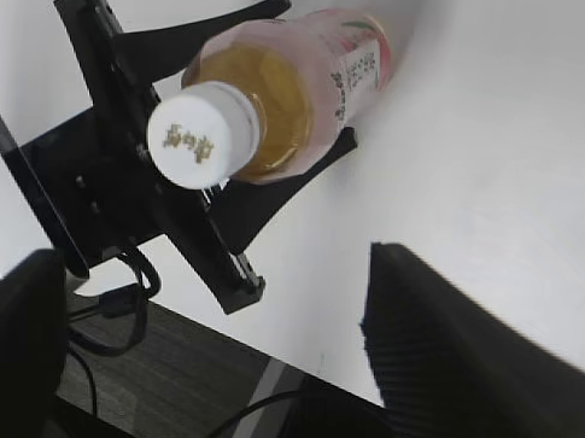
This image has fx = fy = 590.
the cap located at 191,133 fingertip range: 2.3 in
